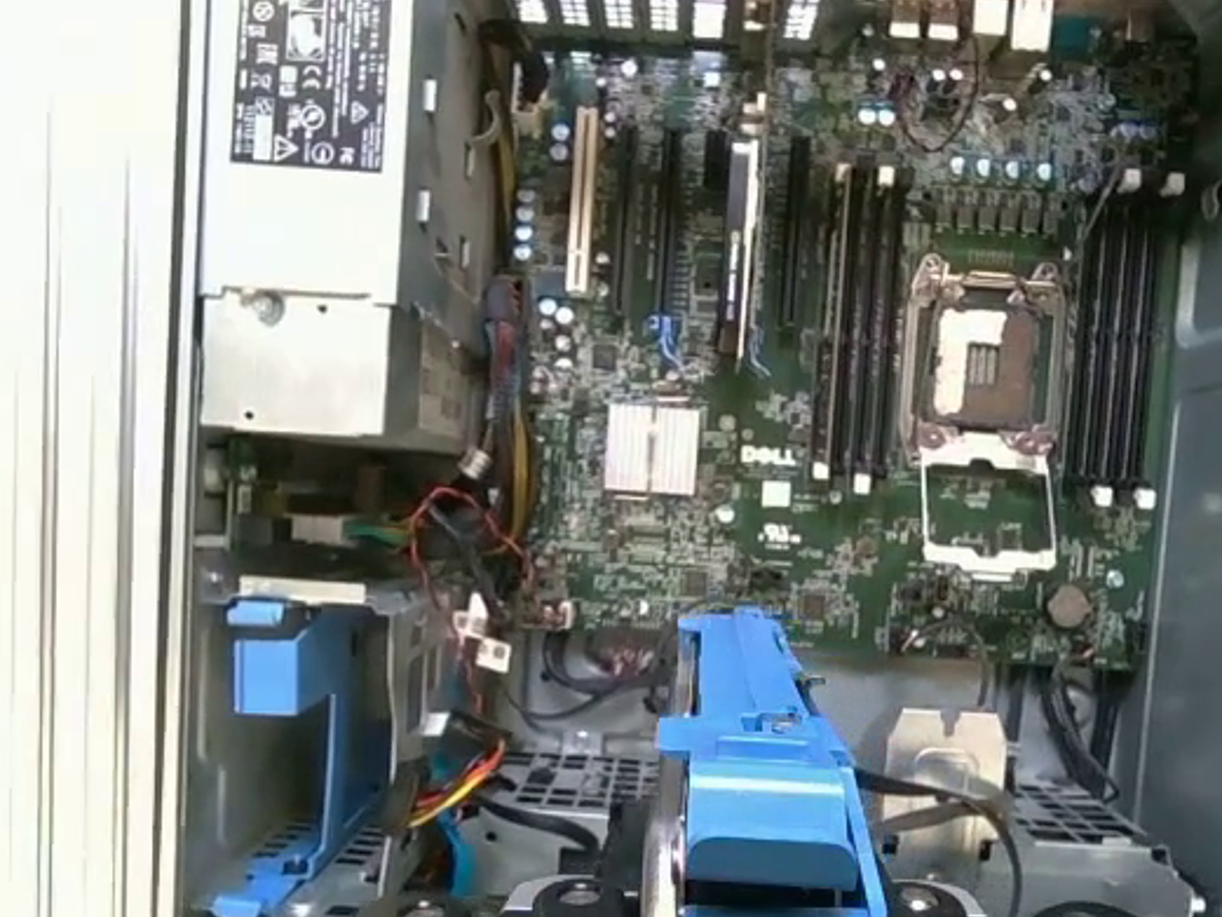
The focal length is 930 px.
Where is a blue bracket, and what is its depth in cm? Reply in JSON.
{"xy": [777, 819], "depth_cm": 10.6}
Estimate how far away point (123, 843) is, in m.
0.319
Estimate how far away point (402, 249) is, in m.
0.310
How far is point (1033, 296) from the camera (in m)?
0.450
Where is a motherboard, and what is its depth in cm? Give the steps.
Position in the image: (850, 296)
Opposite edges: (821, 648), (860, 34)
Apparent size = √((860 − 821)² + (648 − 34)²) = 615 px
Physical size ≈ 29.8 cm
Distance from the camera = focal length × physical size ÷ apparent size = 930 × 29.8 ÷ 615 = 45.1 cm
